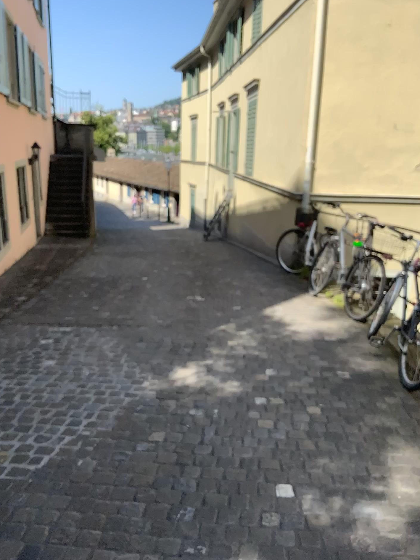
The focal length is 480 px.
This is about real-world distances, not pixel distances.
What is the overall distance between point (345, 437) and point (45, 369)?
2227mm

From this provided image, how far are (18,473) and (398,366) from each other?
2.73m

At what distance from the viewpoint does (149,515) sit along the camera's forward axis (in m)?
2.03

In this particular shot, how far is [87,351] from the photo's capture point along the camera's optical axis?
4.03 metres

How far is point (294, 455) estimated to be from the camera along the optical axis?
2.48 m

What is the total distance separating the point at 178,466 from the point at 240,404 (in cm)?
78

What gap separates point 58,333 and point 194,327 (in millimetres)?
1285

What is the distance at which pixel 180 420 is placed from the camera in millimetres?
2861

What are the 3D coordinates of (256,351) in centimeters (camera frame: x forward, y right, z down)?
(406, 39, 61)

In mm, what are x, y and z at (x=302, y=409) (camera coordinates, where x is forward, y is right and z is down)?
(2997, 581, 808)

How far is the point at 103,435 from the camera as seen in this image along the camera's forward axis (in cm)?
268

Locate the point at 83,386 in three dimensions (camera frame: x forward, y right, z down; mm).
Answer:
(3319, -877, 740)

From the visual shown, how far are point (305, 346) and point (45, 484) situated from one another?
2510 millimetres

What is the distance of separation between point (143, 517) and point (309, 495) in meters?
0.74

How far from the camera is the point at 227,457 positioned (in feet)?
8.08

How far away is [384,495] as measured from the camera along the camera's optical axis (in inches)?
85.7

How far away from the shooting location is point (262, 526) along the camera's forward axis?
197 cm

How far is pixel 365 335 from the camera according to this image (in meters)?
4.40
